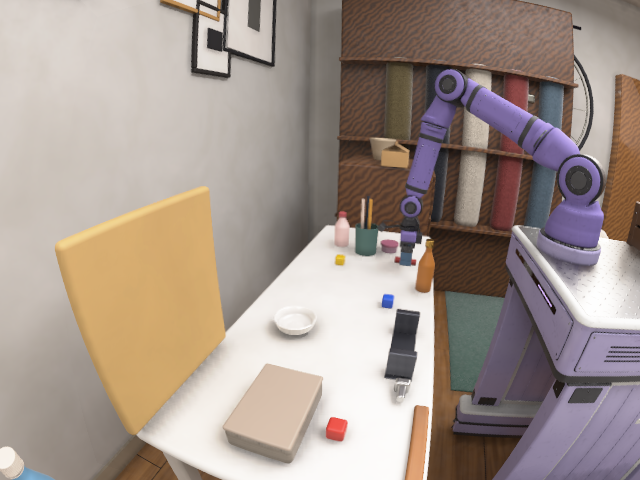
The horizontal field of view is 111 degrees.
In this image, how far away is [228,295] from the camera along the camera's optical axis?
1762 millimetres

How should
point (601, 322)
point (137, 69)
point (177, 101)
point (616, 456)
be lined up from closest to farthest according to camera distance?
point (601, 322), point (616, 456), point (137, 69), point (177, 101)

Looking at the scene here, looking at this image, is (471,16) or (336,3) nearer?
(471,16)

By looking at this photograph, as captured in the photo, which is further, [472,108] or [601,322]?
[472,108]

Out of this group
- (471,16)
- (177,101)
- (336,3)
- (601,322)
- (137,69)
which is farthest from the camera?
(336,3)

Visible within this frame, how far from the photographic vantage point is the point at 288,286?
1.028 metres

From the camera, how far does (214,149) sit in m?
1.466

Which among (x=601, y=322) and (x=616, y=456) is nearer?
(x=601, y=322)

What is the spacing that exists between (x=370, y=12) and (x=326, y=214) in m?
1.718

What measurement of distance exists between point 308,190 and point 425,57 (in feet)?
4.904

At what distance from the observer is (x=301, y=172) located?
2657mm

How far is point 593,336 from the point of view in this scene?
424mm

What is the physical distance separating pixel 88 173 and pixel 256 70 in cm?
122.2

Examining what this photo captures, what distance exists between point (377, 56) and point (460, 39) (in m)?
0.595

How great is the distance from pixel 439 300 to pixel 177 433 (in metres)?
2.168

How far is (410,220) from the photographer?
106.9 cm

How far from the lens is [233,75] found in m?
1.497

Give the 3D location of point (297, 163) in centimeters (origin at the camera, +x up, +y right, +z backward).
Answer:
(60.2, -17.7, -254.3)

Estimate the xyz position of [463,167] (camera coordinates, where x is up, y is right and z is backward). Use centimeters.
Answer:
(48.5, 96.1, -203.0)

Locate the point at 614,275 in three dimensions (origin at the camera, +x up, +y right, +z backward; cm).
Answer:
(-8.6, 71.5, -57.2)

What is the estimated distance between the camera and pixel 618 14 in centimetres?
148.3

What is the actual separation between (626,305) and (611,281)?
0.119 m

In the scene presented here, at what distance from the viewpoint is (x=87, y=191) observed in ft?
2.717
